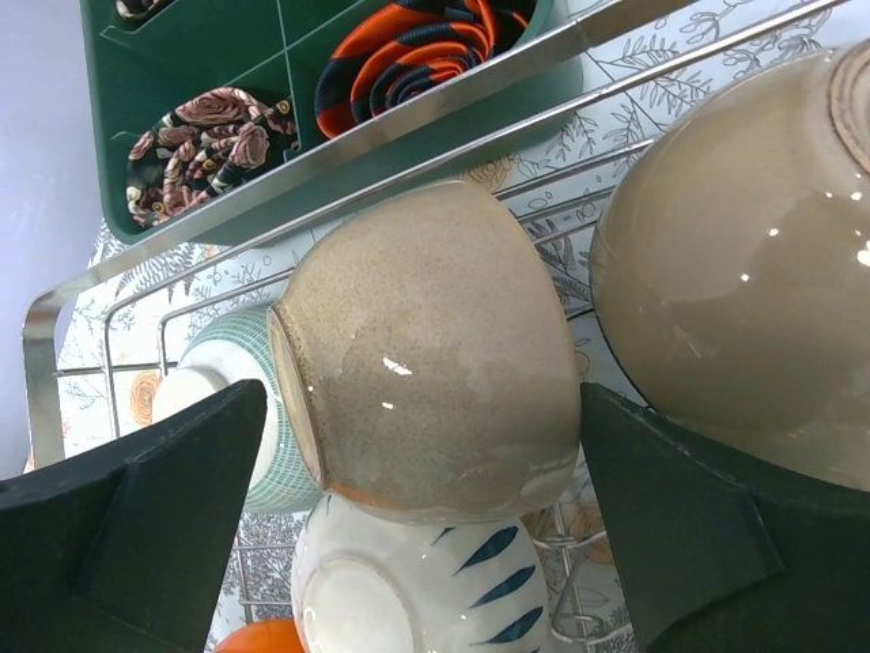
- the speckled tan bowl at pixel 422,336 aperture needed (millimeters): 76
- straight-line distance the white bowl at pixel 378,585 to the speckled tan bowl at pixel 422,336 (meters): 0.108
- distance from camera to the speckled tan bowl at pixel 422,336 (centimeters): 13.3
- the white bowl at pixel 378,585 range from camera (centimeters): 19.0
